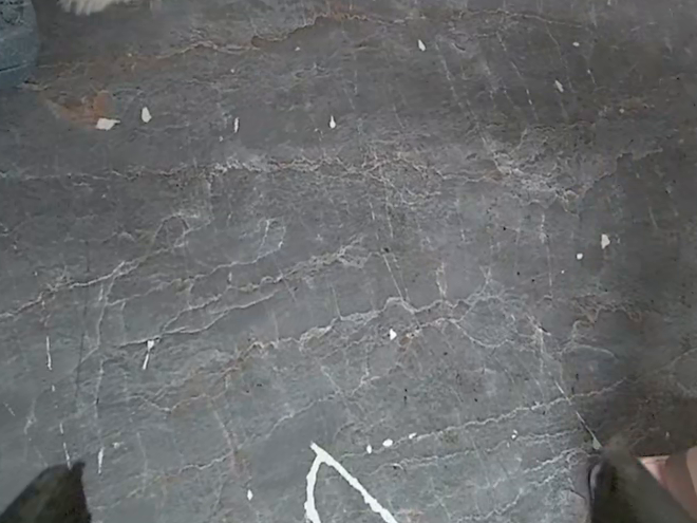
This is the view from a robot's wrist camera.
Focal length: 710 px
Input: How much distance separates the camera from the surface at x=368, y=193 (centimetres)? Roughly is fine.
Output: 28 cm
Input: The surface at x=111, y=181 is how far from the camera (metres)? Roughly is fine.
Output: 0.25 m
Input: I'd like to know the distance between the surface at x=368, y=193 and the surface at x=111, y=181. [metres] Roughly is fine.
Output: 0.10 m
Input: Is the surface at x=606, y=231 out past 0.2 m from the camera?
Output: yes
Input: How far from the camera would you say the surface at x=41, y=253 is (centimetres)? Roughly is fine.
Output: 23 cm
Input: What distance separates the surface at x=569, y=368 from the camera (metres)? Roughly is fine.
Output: 0.30 m
